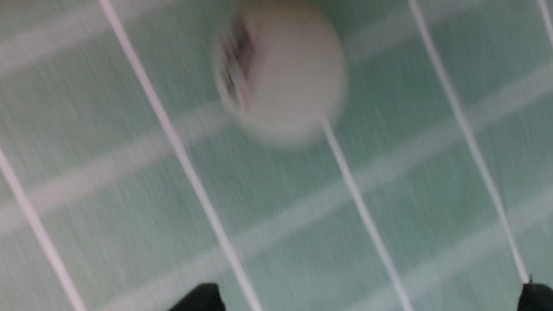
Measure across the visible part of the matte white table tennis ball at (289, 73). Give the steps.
Real size: about 4.0 cm
Opposite edges: (215, 73), (345, 73)
Apparent size = 345 - 215 = 130 px
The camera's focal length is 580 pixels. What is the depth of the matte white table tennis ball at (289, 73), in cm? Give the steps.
Distance = focal length * real size / apparent size = 580 * 4.0 / 130 = 17.8 cm
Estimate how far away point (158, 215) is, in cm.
17.3
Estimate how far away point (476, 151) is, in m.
0.204
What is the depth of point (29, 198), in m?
0.164
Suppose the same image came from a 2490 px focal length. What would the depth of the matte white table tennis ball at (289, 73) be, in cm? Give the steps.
Distance = focal length * real size / apparent size = 2490 * 4.0 / 130 = 76.6 cm
